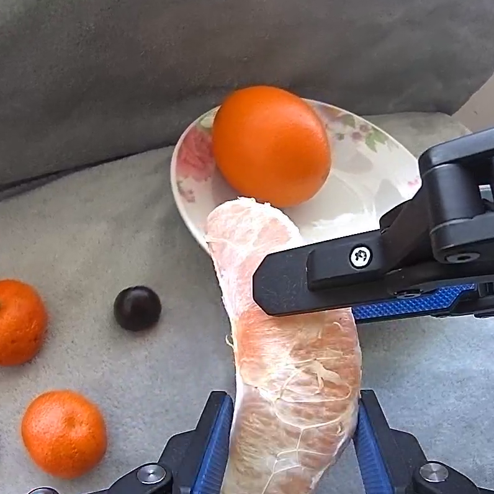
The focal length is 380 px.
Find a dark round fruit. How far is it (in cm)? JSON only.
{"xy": [137, 308], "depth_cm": 15.3}
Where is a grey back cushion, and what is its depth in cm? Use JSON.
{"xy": [83, 46], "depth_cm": 12.2}
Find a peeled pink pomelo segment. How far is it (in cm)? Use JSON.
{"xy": [294, 387], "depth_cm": 10.2}
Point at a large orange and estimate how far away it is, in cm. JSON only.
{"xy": [272, 145], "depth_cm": 16.2}
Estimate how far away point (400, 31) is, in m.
0.21
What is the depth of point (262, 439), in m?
0.10
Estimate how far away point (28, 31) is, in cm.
9.4
